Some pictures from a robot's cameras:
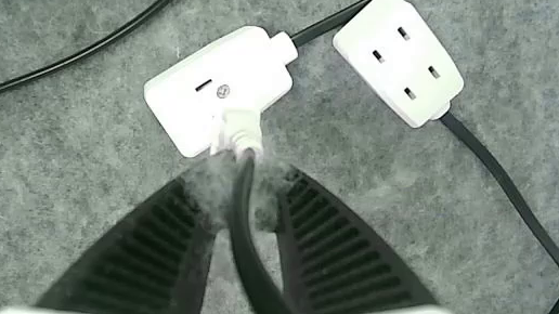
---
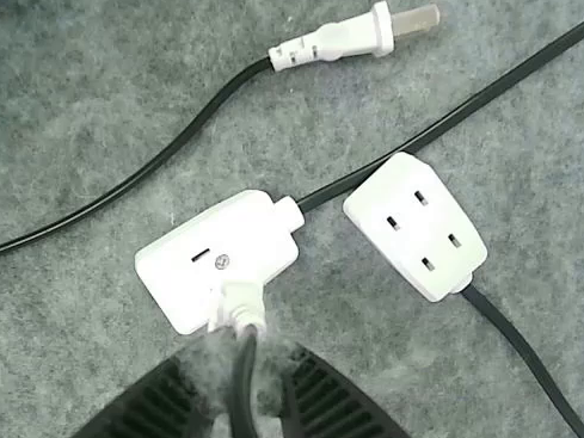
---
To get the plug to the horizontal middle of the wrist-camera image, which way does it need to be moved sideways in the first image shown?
Left
